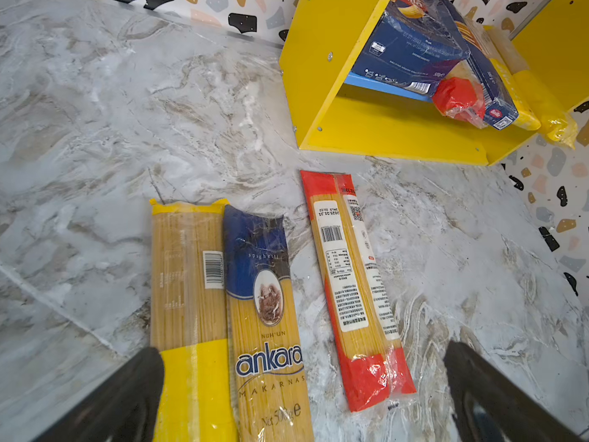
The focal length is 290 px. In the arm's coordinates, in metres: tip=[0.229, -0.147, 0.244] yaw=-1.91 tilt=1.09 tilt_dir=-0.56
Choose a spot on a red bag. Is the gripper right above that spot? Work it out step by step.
Red bag: pixel (354, 285)
Where the gripper would land: (212, 390)
Error right in the picture ≈ 0.158 m
Error up in the picture ≈ 0.106 m
Picture right, in the arm's axes = (cos(yaw), sin(yaw)) = (cos(-1.91), sin(-1.91)) = (-0.333, -0.943)
Picture up, in the arm's axes = (-sin(yaw), cos(yaw)) = (0.943, -0.333)
Move = error right * picture right + error up * picture up = 0.158 * (-0.333, -0.943) + 0.106 * (0.943, -0.333) = (0.047, -0.184) m
Goal = tip + move = (0.229, -0.147) + (0.047, -0.184) = (0.276, -0.331) m
Distance to move = sqrt(0.047^2 + (-0.184)^2) = 0.190 m
Lined up (within 0.02 m)? 0.190 >= 0.02, so no
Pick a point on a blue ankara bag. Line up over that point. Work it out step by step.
Blue ankara bag: pixel (265, 330)
Where the gripper would land: (212, 390)
Error right in the picture ≈ 0.044 m
Error up in the picture ≈ 0.049 m
Picture right, in the arm's axes = (cos(yaw), sin(yaw)) = (cos(-1.91), sin(-1.91)) = (-0.333, -0.943)
Picture up, in the arm's axes = (-sin(yaw), cos(yaw)) = (0.943, -0.333)
Move = error right * picture right + error up * picture up = 0.044 * (-0.333, -0.943) + 0.049 * (0.943, -0.333) = (0.032, -0.058) m
Goal = tip + move = (0.229, -0.147) + (0.032, -0.058) = (0.261, -0.205) m
Distance to move = sqrt(0.032^2 + (-0.058)^2) = 0.066 m
Already lined up (within 0.02 m)? 0.066 >= 0.02, so no
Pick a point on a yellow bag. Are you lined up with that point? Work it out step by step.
Yellow bag: pixel (187, 285)
Where the gripper would land: (212, 390)
Error right in the picture ≈ -0.038 m
Error up in the picture ≈ 0.082 m
Picture right, in the arm's axes = (cos(yaw), sin(yaw)) = (cos(-1.91), sin(-1.91)) = (-0.333, -0.943)
Picture up, in the arm's axes = (-sin(yaw), cos(yaw)) = (0.943, -0.333)
Move = error right * picture right + error up * picture up = -0.038 * (-0.333, -0.943) + 0.082 * (0.943, -0.333) = (0.090, 0.009) m
Goal = tip + move = (0.229, -0.147) + (0.090, 0.009) = (0.319, -0.138) m
Distance to move = sqrt(0.090^2 + 0.009^2) = 0.090 m
Lined up (within 0.02 m)? 0.090 >= 0.02, so no
